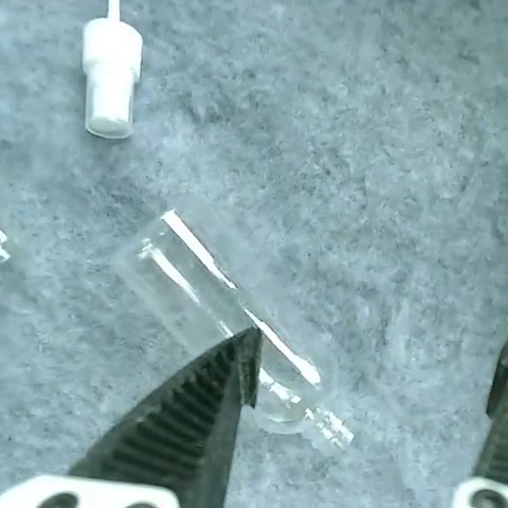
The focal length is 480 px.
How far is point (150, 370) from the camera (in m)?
0.199
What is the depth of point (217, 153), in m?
0.213
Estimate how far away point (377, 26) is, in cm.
22.7
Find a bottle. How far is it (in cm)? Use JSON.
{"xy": [167, 265], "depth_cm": 20.4}
